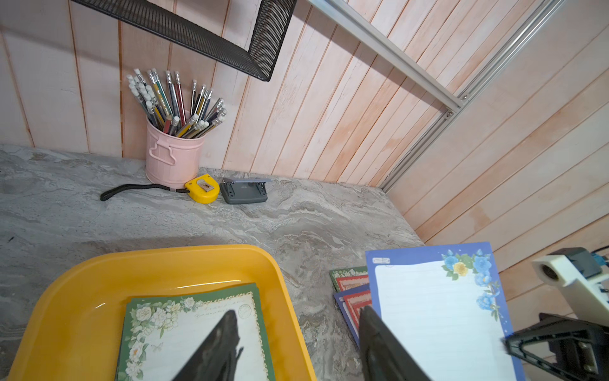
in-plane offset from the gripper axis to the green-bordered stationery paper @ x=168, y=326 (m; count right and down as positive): [-0.164, 0.170]
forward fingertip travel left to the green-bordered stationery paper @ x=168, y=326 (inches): 4.2
